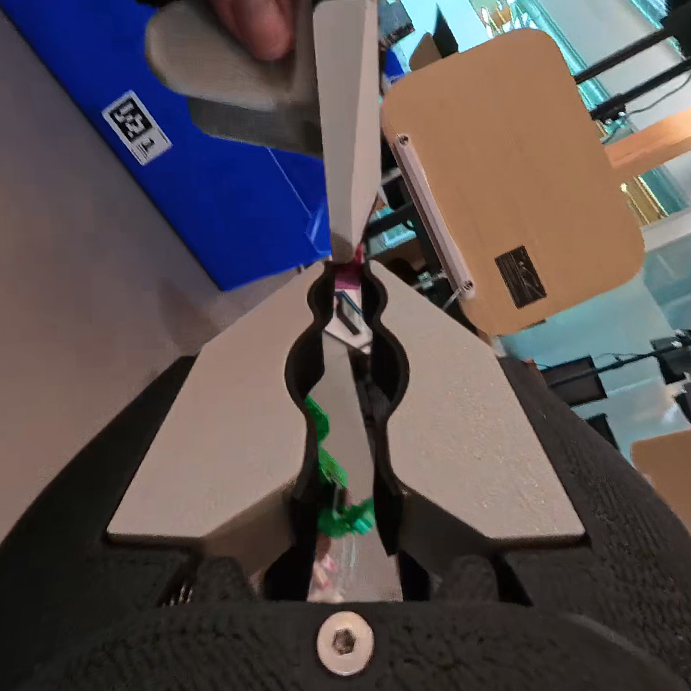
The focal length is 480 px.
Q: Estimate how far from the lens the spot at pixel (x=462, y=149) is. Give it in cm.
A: around 57.0 centimeters
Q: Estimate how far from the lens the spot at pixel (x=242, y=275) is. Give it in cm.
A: around 37.9 centimeters
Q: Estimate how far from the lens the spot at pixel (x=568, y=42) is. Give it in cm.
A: around 437.9 centimeters
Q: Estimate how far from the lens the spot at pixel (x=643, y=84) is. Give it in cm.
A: around 70.5 centimeters
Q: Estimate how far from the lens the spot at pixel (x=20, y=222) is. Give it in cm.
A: around 24.5 centimeters
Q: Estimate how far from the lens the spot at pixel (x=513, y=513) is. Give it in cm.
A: around 6.9 centimeters
